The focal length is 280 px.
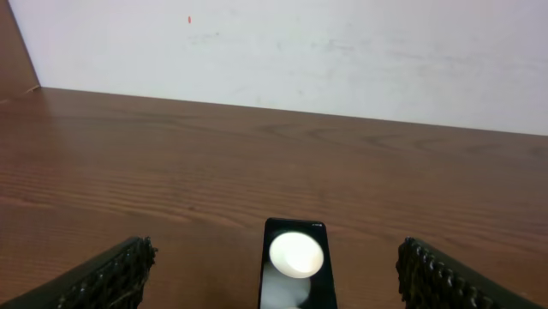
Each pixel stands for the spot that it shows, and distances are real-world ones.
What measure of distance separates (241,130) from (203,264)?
0.29 m

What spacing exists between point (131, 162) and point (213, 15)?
318 mm

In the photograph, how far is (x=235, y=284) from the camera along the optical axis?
259 mm

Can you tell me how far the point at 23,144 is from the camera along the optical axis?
426 millimetres

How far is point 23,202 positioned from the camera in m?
0.32

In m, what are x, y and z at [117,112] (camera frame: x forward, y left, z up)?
(0.550, 0.315, 0.085)

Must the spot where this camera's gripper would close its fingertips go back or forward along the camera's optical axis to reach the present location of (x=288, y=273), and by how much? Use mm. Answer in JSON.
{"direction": "forward", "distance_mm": 169}

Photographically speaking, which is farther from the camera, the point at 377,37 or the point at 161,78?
the point at 161,78

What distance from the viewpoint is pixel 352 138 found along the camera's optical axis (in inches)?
20.95

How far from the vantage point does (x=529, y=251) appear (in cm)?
32.4

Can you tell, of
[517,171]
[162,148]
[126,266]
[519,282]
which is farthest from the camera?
[517,171]

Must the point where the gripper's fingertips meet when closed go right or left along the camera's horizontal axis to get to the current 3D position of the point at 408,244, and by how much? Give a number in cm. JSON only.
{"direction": "right", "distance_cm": 4.5}

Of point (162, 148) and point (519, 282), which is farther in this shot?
point (162, 148)

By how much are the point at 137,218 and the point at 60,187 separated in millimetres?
124

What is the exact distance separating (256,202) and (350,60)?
366mm

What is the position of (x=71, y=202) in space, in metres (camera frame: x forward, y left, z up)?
(0.329, 0.244, -0.058)

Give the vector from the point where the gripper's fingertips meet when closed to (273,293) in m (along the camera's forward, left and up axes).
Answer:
(0.152, 0.001, -0.090)

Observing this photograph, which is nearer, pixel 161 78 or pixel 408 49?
pixel 408 49

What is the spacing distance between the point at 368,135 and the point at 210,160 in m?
0.31

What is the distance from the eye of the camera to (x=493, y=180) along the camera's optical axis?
44.6cm

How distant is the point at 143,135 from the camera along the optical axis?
0.48 meters

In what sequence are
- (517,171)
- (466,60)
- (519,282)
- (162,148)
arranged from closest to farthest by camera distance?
(519,282) → (162,148) → (517,171) → (466,60)

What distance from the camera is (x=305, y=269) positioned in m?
0.27

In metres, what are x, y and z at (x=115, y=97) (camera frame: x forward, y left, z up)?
(0.607, 0.354, 0.125)

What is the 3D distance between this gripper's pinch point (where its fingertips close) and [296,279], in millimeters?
187

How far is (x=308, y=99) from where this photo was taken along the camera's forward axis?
608mm

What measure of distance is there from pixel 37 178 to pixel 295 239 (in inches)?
13.67
